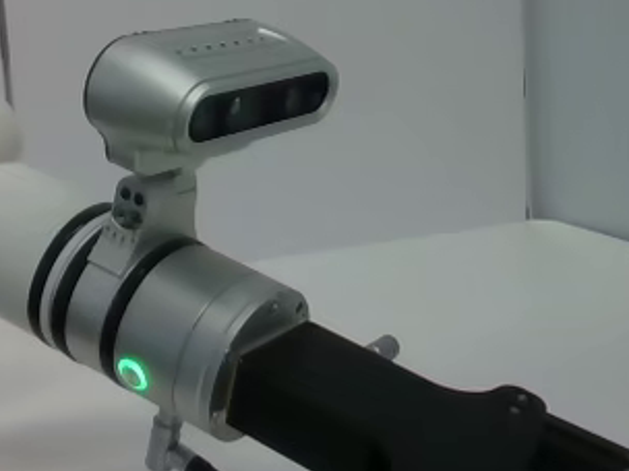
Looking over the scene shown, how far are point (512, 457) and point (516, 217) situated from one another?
632 mm

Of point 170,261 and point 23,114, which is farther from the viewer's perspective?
point 23,114

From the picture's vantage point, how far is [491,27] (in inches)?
37.61

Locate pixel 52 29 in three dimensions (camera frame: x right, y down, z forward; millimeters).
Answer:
(-171, -136, 831)

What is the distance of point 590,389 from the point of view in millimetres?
621

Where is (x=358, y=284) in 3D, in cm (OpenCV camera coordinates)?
(3.0, 3.2, 84.0)

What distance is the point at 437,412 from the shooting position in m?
0.395

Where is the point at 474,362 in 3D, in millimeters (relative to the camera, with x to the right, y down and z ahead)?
(86, 68, 674)

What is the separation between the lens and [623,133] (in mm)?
894

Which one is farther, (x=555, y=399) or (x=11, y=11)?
(x=11, y=11)

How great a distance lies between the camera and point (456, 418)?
1.287 feet

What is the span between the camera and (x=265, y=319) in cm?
42.5

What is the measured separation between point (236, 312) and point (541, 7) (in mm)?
602

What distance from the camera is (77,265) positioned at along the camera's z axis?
451mm

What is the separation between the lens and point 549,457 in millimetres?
398

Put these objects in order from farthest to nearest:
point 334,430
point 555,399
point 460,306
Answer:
point 460,306, point 555,399, point 334,430

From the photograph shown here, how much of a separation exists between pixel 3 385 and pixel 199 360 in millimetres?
304

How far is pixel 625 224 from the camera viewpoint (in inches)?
35.84

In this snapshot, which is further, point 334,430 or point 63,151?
point 63,151

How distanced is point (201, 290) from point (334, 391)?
0.062m

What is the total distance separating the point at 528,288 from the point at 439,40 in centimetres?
22.9

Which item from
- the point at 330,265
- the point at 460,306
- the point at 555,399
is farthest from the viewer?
the point at 330,265

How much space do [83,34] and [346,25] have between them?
190 millimetres
